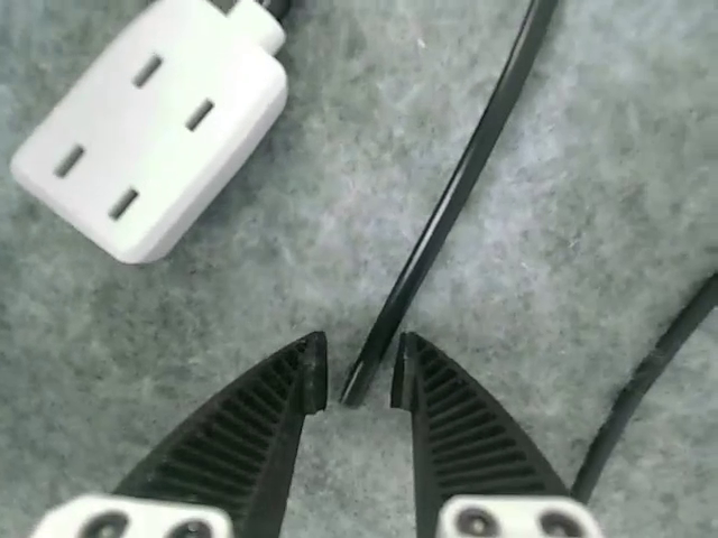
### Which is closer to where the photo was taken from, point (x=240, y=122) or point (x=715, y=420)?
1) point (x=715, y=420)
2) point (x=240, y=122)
2) point (x=240, y=122)

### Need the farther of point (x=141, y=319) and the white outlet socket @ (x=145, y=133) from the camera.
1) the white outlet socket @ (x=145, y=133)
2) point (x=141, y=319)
2) point (x=141, y=319)

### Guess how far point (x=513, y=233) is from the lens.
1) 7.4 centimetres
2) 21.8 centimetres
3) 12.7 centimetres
3) 12.7 centimetres

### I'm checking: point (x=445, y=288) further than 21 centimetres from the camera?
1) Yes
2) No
2) No

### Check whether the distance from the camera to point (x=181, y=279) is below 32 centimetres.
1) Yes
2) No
1) Yes

